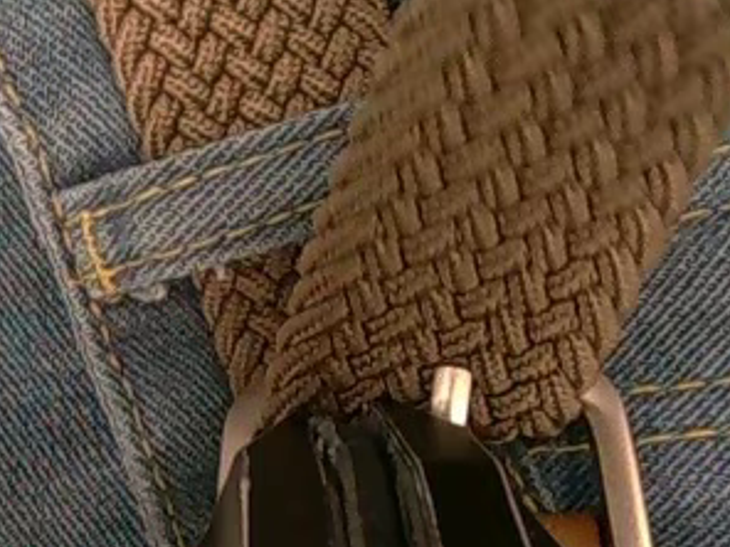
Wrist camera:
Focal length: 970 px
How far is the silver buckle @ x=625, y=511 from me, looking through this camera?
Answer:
3.7in
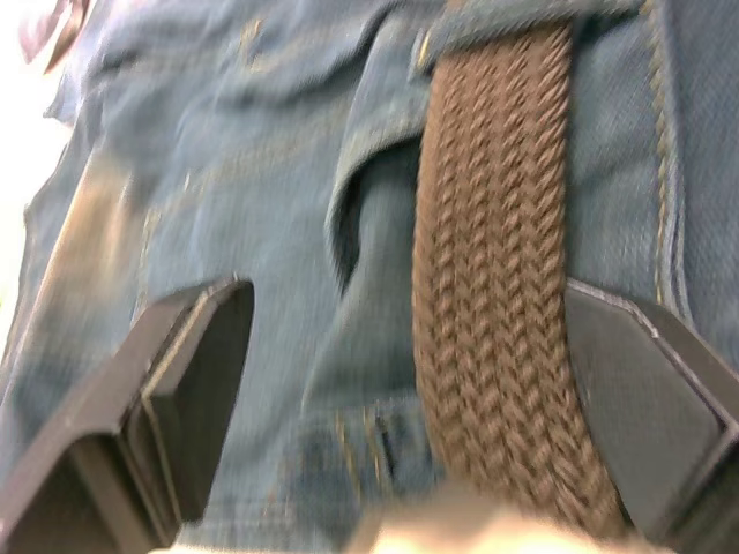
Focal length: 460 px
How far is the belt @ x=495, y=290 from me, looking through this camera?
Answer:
3.6in
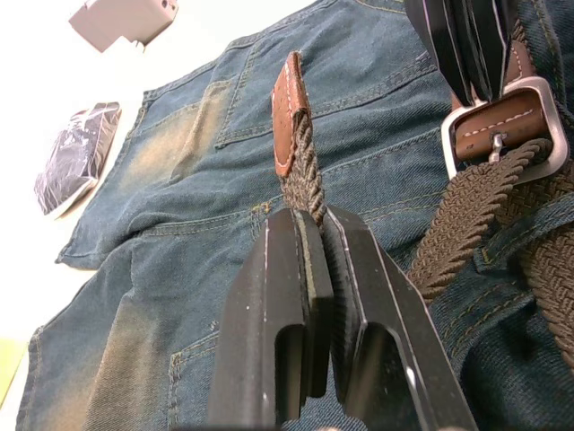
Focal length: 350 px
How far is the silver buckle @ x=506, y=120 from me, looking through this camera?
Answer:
5.8in
